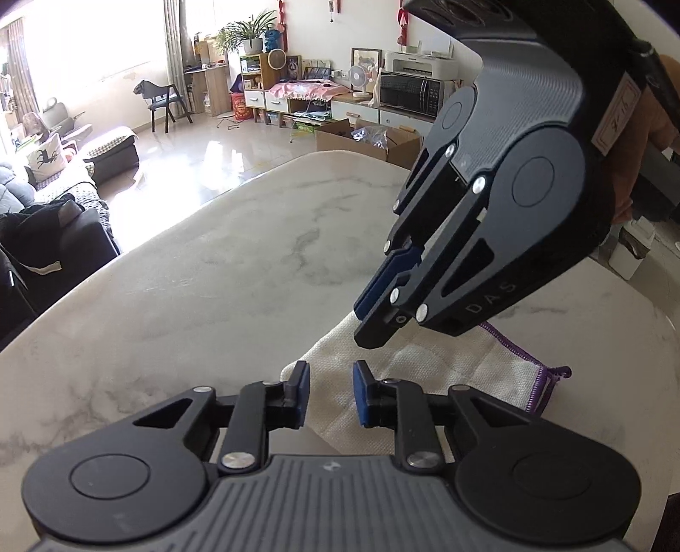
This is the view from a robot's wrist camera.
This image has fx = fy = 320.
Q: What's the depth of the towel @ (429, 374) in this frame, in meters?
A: 0.189
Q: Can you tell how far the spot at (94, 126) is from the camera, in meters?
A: 2.689
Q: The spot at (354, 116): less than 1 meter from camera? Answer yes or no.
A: No.
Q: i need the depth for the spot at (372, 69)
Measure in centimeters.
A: 185.2
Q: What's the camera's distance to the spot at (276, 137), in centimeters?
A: 248.6
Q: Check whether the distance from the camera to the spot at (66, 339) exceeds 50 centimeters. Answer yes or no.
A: No.
